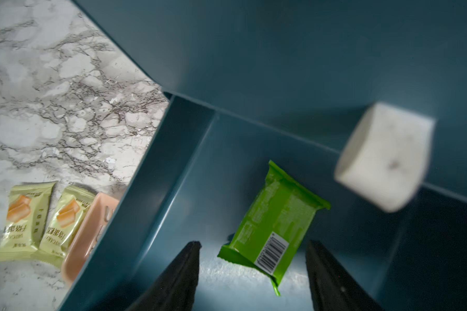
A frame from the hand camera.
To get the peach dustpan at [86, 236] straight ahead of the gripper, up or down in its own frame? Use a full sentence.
For pointing at the peach dustpan at [86, 236], the required vertical shift in the end effector's frame is down.
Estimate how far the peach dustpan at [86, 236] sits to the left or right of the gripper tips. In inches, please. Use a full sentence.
The side-to-side move that centers the gripper on the peach dustpan at [86, 236] is 7.9 inches to the left.
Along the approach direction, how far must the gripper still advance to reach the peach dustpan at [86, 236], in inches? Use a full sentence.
The approach depth from the fingertips to the peach dustpan at [86, 236] is about 3.4 inches.
